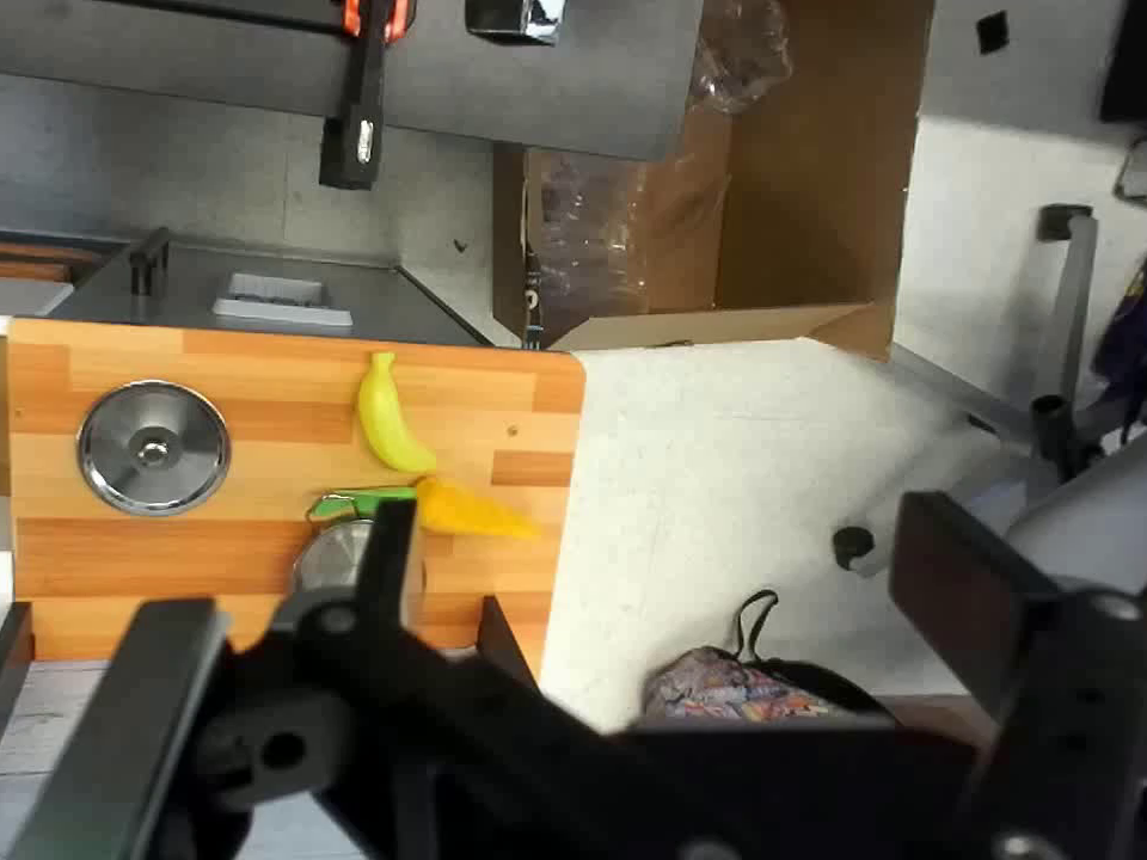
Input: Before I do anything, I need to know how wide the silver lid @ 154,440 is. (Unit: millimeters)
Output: Looks like 94 millimeters.
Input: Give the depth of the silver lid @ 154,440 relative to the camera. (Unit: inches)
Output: Approximately 22.7 inches.
